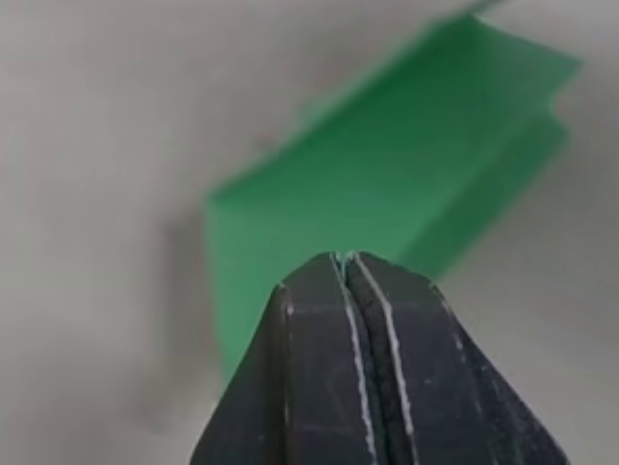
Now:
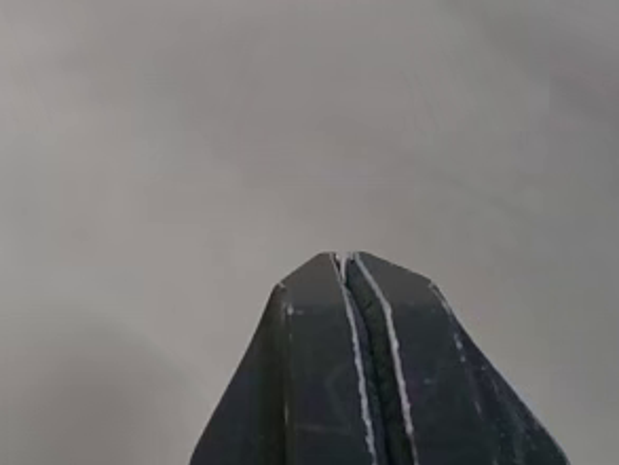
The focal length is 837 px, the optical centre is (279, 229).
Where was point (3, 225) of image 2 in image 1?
[34, 214]
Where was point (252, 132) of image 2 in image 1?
[257, 122]
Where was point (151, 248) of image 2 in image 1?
[171, 230]
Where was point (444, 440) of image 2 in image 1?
on the gripper
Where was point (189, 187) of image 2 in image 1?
[202, 174]
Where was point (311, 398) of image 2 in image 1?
on the gripper
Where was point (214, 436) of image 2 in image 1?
on the gripper
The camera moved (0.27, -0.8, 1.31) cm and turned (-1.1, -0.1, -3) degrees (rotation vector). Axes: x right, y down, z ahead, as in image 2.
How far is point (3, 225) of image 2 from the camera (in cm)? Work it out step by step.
In image 1: (34, 214)
Lens distortion: small
Corrected for the turn = (34, 214) rotated by (1.1, 0.1, 3) degrees = (37, 185)
Parallax in y = 185 - 225 = -40 px
Pixels from centre = 185 - 229 = -44 px
Depth = (focal length * move down - pixels from centre * move ahead) / parallax = (837 * (-0.8) - (-44) * 1.31) / (-40) = (-669.6 - (-57.64)) / (-40) = -611.96 / (-40) = 15.3 cm
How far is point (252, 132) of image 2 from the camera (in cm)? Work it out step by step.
In image 1: (257, 122)
Lens distortion: small
Corrected for the turn = (257, 122) rotated by (1.1, 0.1, 3) degrees = (264, 105)
Parallax in y = 105 - 132 = -27 px
Pixels from centre = 105 - 229 = -124 px
Depth = (focal length * move down - pixels from centre * move ahead) / parallax = (837 * (-0.8) - (-124) * 1.31) / (-27) = (-669.6 - (-162.44)) / (-27) = -507.16 / (-27) = 18.8 cm
